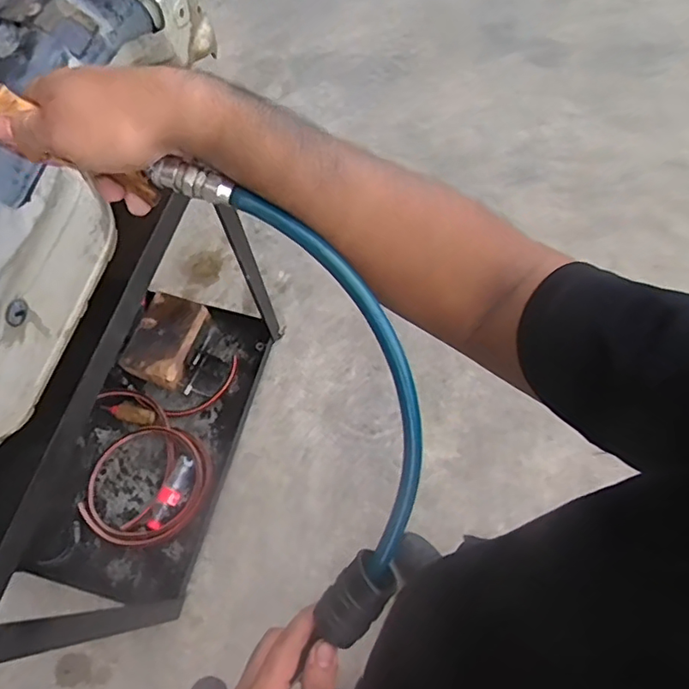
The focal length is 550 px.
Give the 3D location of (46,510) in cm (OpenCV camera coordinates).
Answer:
(-74.5, 41.5, 137.0)

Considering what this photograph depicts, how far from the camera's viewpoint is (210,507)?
1.456m

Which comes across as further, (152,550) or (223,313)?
(223,313)

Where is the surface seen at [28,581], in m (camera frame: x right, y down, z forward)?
(-0.786, 0.590, 1.363)

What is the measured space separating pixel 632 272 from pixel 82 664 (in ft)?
7.554

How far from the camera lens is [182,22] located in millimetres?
843

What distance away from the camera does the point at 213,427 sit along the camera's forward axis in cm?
149.4

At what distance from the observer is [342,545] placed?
149.0cm

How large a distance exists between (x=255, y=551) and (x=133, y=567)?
30.6 centimetres

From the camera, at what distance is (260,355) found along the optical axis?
1607 millimetres

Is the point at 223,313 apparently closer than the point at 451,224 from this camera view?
No

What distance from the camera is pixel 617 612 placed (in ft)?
1.783

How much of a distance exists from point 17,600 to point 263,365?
0.843m

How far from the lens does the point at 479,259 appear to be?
34.9cm

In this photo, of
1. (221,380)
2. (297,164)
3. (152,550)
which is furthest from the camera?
(221,380)

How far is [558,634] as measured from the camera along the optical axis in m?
0.576

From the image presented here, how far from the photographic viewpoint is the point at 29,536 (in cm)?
134.0

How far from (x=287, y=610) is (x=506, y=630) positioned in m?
0.974

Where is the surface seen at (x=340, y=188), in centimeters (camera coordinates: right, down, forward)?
(-0.2, -9.7, 33.8)

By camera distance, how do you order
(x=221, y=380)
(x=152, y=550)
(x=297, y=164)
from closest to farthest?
(x=297, y=164), (x=152, y=550), (x=221, y=380)

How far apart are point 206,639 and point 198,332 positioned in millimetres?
805

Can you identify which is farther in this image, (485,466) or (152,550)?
(485,466)

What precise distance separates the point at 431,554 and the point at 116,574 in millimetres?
804
